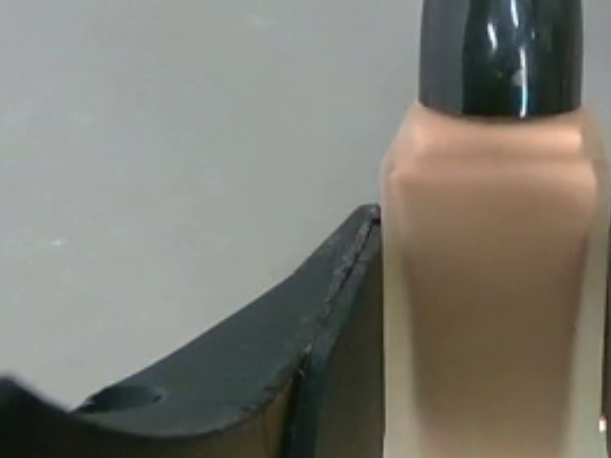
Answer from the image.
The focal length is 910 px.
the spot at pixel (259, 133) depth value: 12.3 inches
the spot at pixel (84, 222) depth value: 13.7 inches
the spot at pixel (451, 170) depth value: 5.0 inches
